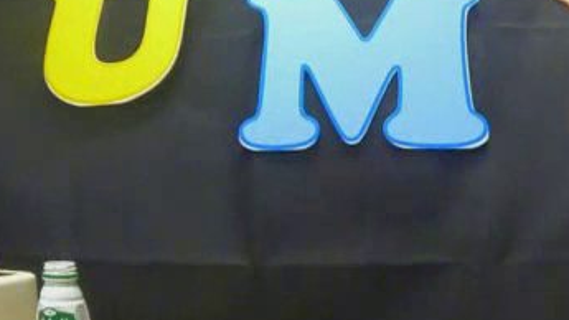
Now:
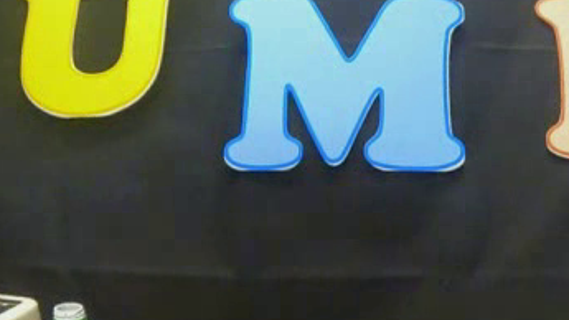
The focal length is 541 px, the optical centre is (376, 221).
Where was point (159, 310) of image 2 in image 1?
[172, 301]
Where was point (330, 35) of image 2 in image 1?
[346, 17]
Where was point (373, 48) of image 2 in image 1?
[389, 28]
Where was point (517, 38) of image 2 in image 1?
[534, 18]
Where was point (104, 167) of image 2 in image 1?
[121, 154]
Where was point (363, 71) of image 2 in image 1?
[380, 50]
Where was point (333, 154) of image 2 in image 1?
[351, 131]
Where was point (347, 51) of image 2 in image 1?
[363, 32]
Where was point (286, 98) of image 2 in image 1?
[302, 77]
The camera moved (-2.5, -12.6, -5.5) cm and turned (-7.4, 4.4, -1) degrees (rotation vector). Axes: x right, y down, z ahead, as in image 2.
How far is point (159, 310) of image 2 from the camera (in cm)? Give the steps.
Match in image 1: (172, 301)
Lens distortion: too large to triangulate
Estimated depth ≈ 79.1 cm
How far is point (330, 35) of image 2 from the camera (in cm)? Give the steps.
Match in image 1: (346, 17)
Lens distortion: too large to triangulate
Estimated depth ≈ 75.3 cm
